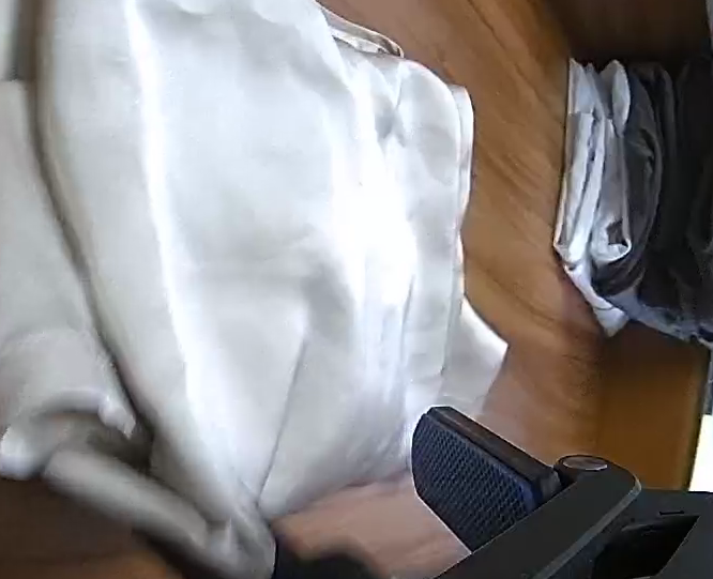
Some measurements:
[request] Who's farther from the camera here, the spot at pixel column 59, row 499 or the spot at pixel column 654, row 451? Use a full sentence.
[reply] Between the spot at pixel column 654, row 451 and the spot at pixel column 59, row 499, the one that lies farther from the camera is the spot at pixel column 654, row 451.
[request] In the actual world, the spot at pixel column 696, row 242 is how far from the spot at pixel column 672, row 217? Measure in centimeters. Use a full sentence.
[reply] Measured point to point, the spot at pixel column 696, row 242 and the spot at pixel column 672, row 217 are 3.6 cm apart.
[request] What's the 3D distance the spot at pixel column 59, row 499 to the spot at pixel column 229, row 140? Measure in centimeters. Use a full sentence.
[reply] Measured in 3D, the distance from the spot at pixel column 59, row 499 to the spot at pixel column 229, row 140 is 10.3 cm.
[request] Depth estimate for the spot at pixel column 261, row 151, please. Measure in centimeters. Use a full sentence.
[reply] The spot at pixel column 261, row 151 sits 14.6 cm from the camera.
